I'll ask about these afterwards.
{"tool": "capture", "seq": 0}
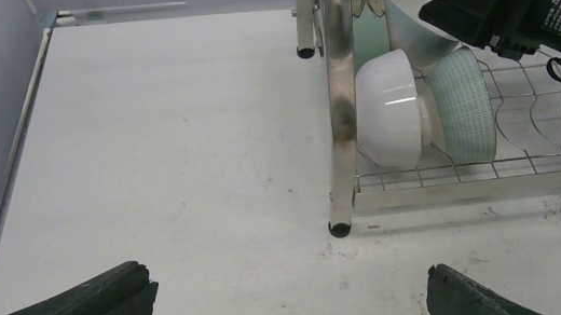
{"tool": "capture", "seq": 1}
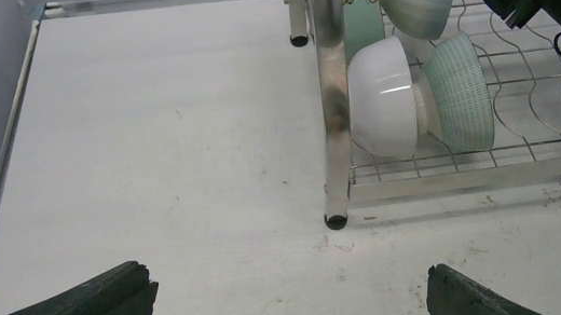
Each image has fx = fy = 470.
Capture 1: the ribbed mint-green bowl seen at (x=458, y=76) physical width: 4.3cm
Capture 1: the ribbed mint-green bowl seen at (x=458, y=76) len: 10.1cm
